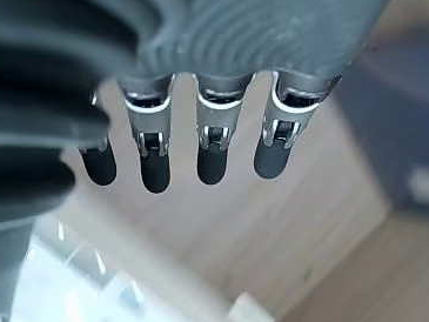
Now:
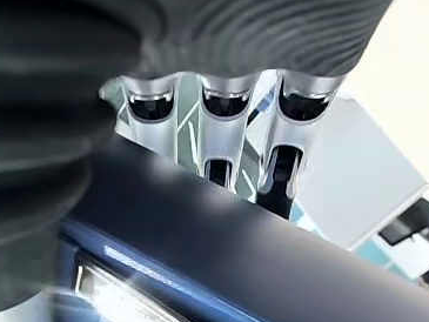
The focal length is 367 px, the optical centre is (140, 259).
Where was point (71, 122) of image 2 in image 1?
on the gripper
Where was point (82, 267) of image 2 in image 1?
out of view
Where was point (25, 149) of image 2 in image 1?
on the gripper
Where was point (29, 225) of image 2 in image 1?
on the gripper
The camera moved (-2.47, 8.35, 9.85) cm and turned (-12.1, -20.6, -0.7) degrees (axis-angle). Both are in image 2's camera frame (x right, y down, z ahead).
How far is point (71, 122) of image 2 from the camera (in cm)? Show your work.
Match in image 1: it moves with the camera, so can't triangulate
Depth by eye ≈ 6.1 cm
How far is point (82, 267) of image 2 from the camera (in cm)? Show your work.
Match in image 1: out of view, so can't triangulate
Depth by eye ≈ 9.2 cm
